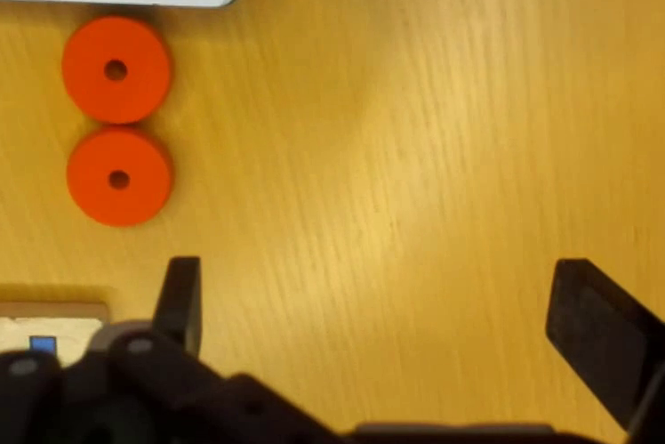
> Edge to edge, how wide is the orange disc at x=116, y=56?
About 4 centimeters, judging by the image.
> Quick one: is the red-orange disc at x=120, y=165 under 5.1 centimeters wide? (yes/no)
yes
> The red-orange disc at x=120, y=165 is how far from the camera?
Close to 23 centimeters.
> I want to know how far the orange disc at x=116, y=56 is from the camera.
About 22 centimeters from the camera.
